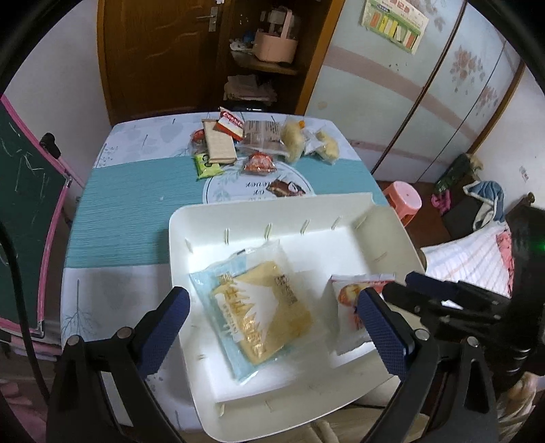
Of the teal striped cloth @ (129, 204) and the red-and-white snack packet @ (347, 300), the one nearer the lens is the red-and-white snack packet.
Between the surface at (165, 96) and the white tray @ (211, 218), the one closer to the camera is the white tray @ (211, 218).
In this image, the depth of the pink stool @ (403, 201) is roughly 104.1 cm.
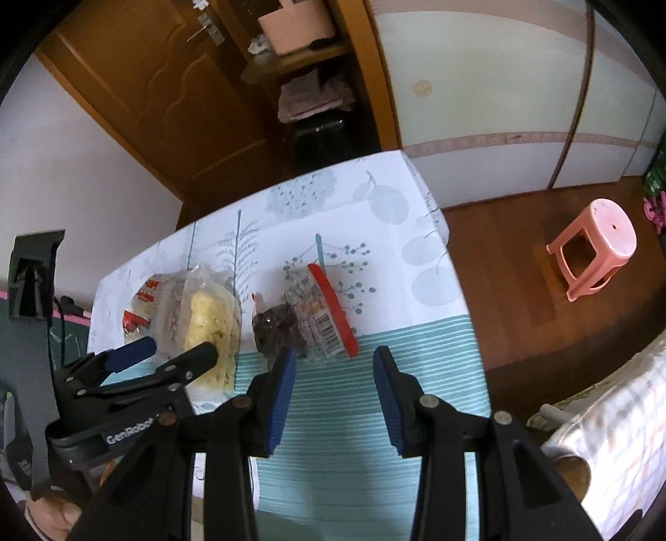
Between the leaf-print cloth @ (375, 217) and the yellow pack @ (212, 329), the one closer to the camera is the yellow pack.
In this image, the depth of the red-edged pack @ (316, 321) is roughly 20.9 cm.
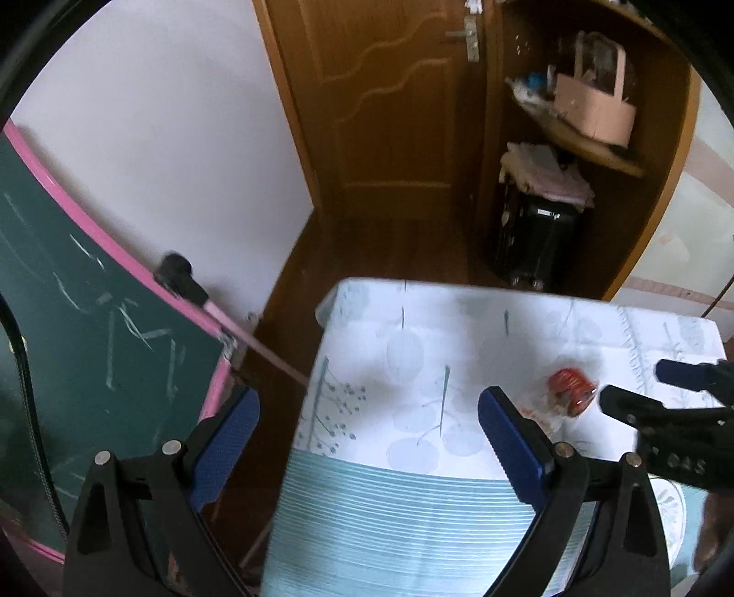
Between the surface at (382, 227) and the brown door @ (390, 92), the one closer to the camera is the brown door @ (390, 92).
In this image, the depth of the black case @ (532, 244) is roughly 86.6 cm.
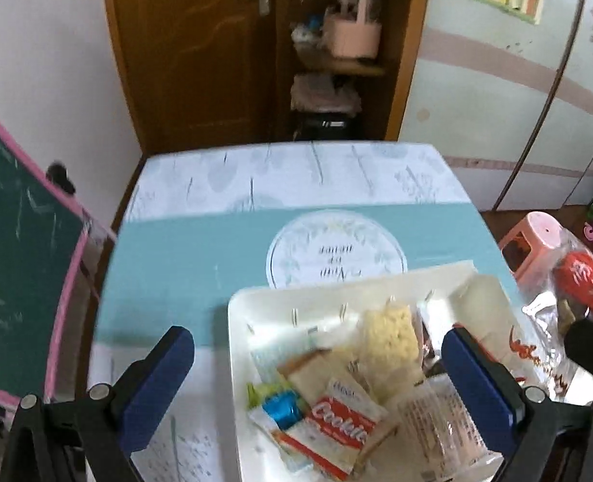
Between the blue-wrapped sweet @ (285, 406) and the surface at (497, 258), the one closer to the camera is the blue-wrapped sweet @ (285, 406).
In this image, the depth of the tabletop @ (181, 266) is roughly 41.4 cm.
